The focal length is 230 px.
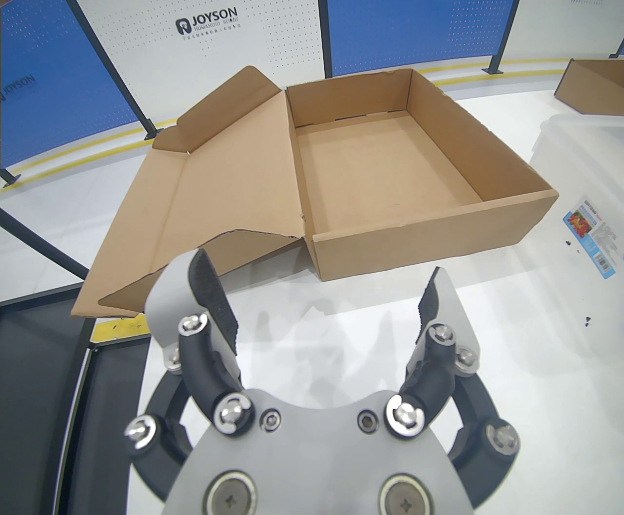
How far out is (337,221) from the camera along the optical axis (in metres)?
0.283

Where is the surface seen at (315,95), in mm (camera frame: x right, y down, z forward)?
(16, -268, 376)

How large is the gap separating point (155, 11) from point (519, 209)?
6.629 feet

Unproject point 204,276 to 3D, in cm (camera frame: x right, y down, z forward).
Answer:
(-4.4, 0.8, 10.2)

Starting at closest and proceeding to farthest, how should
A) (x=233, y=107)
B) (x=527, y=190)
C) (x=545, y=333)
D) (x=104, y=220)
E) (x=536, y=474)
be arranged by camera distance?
(x=536, y=474) → (x=545, y=333) → (x=527, y=190) → (x=233, y=107) → (x=104, y=220)

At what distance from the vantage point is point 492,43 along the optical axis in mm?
1534

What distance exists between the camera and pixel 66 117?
154.1cm

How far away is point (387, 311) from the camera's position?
21.8 cm

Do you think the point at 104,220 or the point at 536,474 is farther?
the point at 104,220

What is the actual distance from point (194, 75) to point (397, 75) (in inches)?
69.13

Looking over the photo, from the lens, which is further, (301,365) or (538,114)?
(538,114)

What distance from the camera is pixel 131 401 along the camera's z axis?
0.503 meters

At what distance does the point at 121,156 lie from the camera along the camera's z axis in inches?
64.17

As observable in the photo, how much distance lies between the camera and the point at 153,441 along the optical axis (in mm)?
63

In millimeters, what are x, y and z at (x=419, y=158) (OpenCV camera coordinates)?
(160, -141, 324)

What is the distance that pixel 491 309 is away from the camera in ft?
0.669

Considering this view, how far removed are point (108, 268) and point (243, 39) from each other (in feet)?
5.992

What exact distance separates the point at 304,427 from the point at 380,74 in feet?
1.537

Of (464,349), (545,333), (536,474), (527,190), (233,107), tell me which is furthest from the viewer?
(233,107)

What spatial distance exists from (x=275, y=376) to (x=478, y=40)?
249.6 centimetres

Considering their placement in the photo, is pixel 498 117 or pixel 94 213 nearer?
pixel 498 117

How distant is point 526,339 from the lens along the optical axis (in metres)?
0.186

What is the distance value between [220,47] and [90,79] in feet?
2.879
